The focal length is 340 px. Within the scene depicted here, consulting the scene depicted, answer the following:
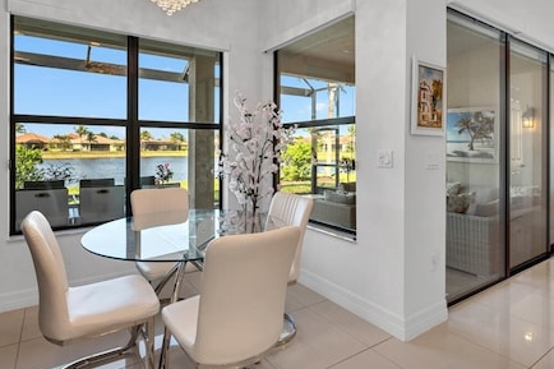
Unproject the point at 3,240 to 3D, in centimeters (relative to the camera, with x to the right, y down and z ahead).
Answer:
(-221, 44, 270)

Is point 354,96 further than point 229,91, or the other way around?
point 229,91

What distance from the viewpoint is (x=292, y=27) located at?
3.32 m

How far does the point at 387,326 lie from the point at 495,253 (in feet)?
5.13

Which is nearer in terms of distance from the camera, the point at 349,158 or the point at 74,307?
the point at 74,307

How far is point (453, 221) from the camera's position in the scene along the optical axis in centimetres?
302

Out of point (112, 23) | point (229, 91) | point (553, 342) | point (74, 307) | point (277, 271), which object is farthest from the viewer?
point (229, 91)

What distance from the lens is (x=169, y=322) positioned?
5.42ft

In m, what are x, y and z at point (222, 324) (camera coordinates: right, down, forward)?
(-0.22, 0.56, 1.40)

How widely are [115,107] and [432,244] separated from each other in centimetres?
305

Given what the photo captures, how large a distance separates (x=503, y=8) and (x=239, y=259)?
11.0 ft

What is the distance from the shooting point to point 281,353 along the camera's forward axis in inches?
89.0

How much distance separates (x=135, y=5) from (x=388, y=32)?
2.34 metres

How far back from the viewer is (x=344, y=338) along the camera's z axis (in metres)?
2.45

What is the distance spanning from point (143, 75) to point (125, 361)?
254cm

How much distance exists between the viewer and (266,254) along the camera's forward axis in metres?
1.36

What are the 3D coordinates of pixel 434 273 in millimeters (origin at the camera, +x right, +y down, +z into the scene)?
(1180, 657, 2651)

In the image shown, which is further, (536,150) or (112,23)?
(536,150)

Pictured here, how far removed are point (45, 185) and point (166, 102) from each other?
1369 mm

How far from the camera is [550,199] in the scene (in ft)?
13.7

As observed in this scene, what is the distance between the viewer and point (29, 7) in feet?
8.47

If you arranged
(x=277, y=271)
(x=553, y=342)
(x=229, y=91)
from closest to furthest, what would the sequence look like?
(x=277, y=271) → (x=553, y=342) → (x=229, y=91)

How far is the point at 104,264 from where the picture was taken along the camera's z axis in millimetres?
3198
